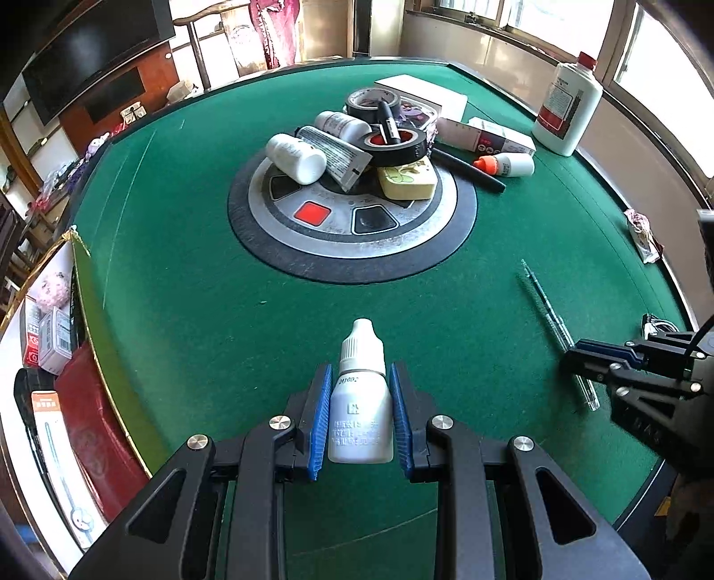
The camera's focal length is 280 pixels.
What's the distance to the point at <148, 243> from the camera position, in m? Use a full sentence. The distance between the lens and the point at <148, 243> is 0.211 m.
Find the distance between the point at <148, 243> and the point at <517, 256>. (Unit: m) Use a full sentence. From the point at <148, 243> to the point at <517, 256> it is 0.344 m.
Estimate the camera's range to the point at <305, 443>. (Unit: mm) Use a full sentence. The point at <305, 443> is at a depth of 75 mm.
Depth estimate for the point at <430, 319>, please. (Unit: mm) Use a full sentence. The depth of the point at <430, 319> is 181 mm.
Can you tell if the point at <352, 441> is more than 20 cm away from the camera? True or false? false
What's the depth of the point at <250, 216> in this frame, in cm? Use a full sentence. The point at <250, 216> lies at roughly 22.0 cm from the camera.
